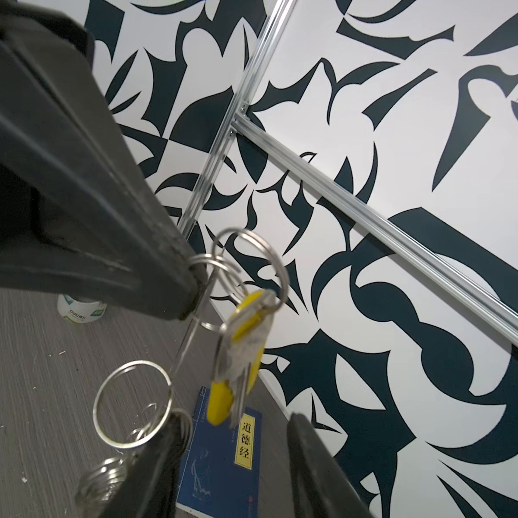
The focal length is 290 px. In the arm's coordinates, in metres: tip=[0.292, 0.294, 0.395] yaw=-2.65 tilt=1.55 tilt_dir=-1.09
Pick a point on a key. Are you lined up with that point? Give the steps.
Key: pixel (236, 371)
Going straight down, the gripper lands at: (233, 428)
Gap right in the picture ≈ -0.010 m
Gap up in the picture ≈ 0.001 m
Picture right, in the arm's axes = (cos(yaw), sin(yaw)) = (cos(-2.65), sin(-2.65)) = (-0.882, -0.472)
Picture up, in the arm's axes = (-sin(yaw), cos(yaw)) = (0.472, -0.882)
Move = gap right × picture right + gap up × picture up = -0.010 × (-0.882, -0.472) + 0.001 × (0.472, -0.882) = (0.009, 0.004) m
Goal = tip + move = (0.292, 0.294) + (0.009, 0.004) = (0.301, 0.298) m
Length of the move = √(0.009² + 0.004²) = 0.010 m
Lined up (within 0.02 m)? 0.010 < 0.02, so yes
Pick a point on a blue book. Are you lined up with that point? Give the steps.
Blue book: pixel (219, 462)
Going straight down, the gripper lands at: (233, 428)
Gap right in the picture ≈ 0.159 m (measured in the arm's xy plane; from this camera angle, the point appears left of the landing spot)
Gap up in the picture ≈ 0.210 m (measured in the arm's xy plane; from this camera angle, the point appears below the landing spot)
Picture right, in the arm's axes = (cos(yaw), sin(yaw)) = (cos(-2.65), sin(-2.65)) = (-0.882, -0.472)
Picture up, in the arm's axes = (-sin(yaw), cos(yaw)) = (0.472, -0.882)
Move = gap right × picture right + gap up × picture up = 0.159 × (-0.882, -0.472) + 0.210 × (0.472, -0.882) = (-0.041, -0.260) m
Goal = tip + move = (0.292, 0.294) + (-0.041, -0.260) = (0.251, 0.034) m
Length of the move = √((-0.041)² + (-0.260)²) = 0.263 m
Lined up (within 0.02 m)? 0.263 ≥ 0.02, so no
